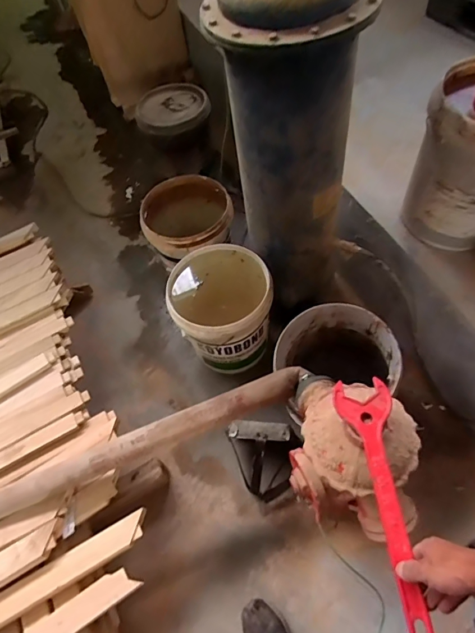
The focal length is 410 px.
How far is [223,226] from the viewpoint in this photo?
121.4 centimetres

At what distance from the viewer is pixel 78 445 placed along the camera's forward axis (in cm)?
104.2

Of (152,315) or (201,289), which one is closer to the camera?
(201,289)

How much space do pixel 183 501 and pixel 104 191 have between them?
1305mm

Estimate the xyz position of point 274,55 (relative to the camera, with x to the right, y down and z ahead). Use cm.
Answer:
(6.5, -45.9, 71.8)

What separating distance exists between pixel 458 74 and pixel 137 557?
55.62 inches

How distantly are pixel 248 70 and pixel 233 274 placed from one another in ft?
1.76

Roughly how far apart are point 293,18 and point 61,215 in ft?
4.61

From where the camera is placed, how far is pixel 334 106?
773mm

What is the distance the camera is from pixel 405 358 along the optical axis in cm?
121.8

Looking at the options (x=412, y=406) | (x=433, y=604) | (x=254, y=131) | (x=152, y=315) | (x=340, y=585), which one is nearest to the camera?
(x=433, y=604)

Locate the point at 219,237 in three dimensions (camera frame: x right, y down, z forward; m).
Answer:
(-0.054, -0.235, 1.218)

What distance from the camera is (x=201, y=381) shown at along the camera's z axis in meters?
1.36

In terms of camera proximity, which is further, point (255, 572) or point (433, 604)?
point (255, 572)

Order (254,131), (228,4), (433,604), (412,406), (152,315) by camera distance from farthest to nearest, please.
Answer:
(152,315) → (412,406) → (254,131) → (228,4) → (433,604)

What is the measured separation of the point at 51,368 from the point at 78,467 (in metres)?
0.35

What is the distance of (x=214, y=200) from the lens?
4.358 feet

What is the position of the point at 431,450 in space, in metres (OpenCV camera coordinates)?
(0.557, 0.386, 1.171)

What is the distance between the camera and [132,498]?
109.7 cm

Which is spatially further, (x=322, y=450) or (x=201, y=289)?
(x=201, y=289)

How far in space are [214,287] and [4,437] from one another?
0.69m

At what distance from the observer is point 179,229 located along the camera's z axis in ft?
4.58

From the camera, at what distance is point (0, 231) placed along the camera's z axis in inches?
66.61
